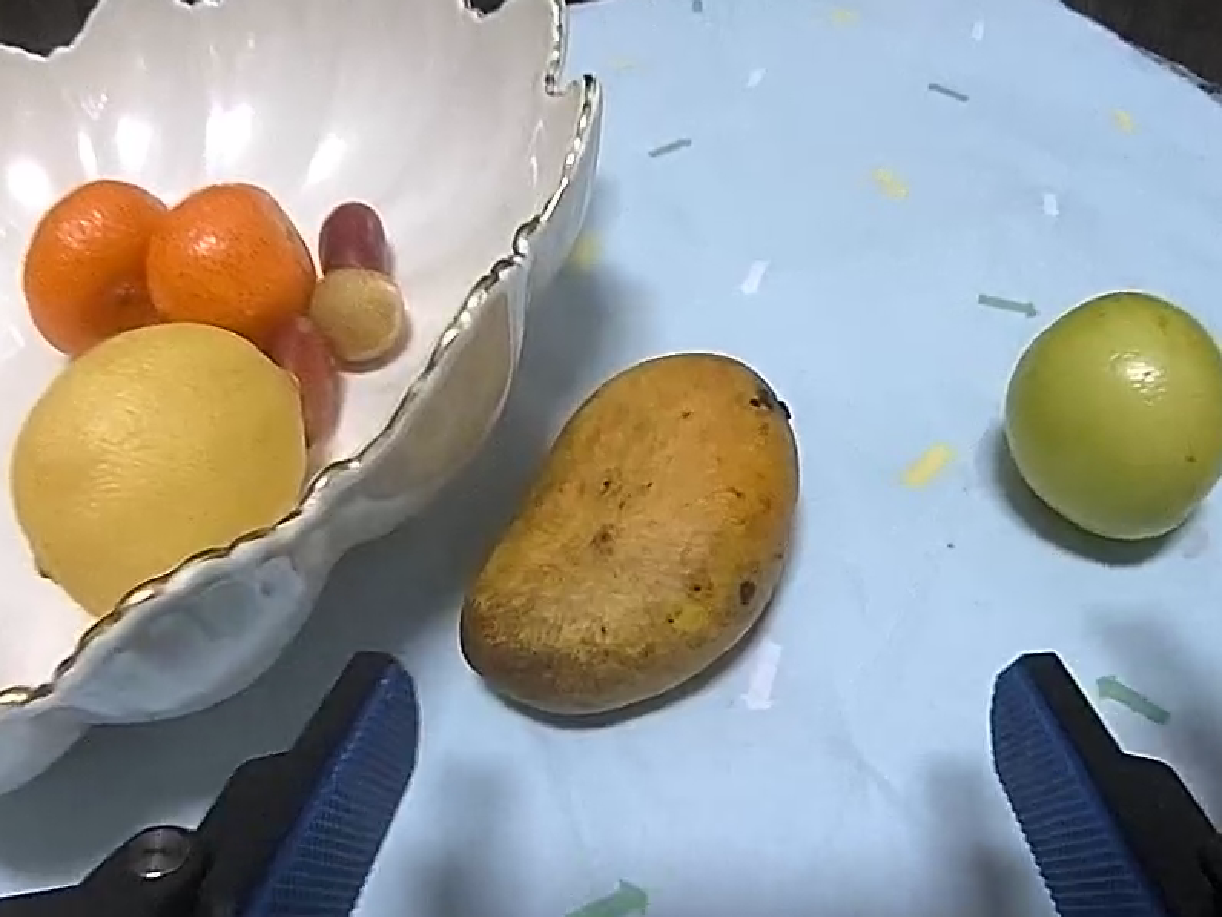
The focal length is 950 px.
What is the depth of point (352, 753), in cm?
9.3
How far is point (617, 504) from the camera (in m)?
0.158
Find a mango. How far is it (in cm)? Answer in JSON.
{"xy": [639, 555], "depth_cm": 15.3}
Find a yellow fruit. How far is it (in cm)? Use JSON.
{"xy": [161, 444], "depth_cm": 14.1}
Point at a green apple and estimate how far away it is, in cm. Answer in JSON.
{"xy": [1116, 409], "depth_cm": 15.9}
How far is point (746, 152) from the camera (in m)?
0.285
